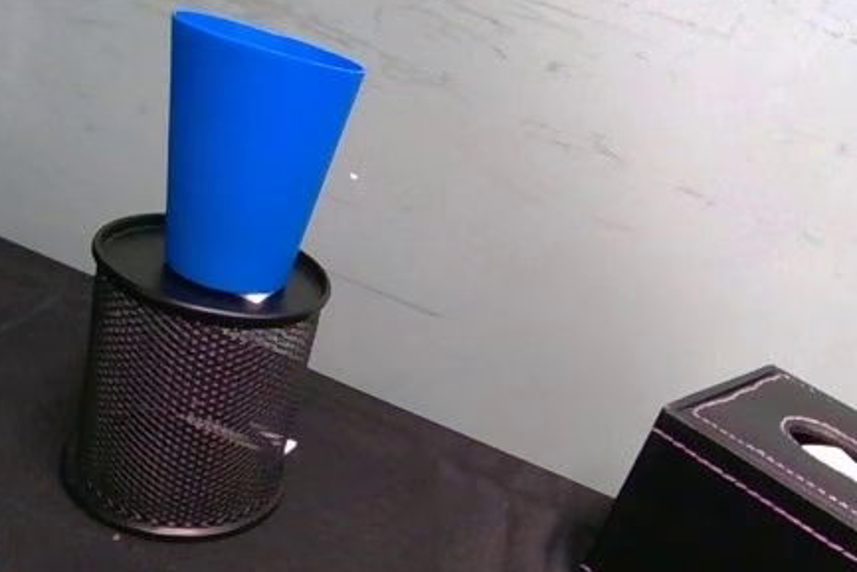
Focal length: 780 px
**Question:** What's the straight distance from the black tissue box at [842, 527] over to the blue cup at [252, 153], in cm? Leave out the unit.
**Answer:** 23

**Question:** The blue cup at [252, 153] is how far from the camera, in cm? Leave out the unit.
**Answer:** 24

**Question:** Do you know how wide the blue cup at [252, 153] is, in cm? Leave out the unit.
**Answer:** 5

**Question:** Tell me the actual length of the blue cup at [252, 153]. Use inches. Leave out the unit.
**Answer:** 4

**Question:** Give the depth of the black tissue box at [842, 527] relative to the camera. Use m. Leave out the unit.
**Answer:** 0.26

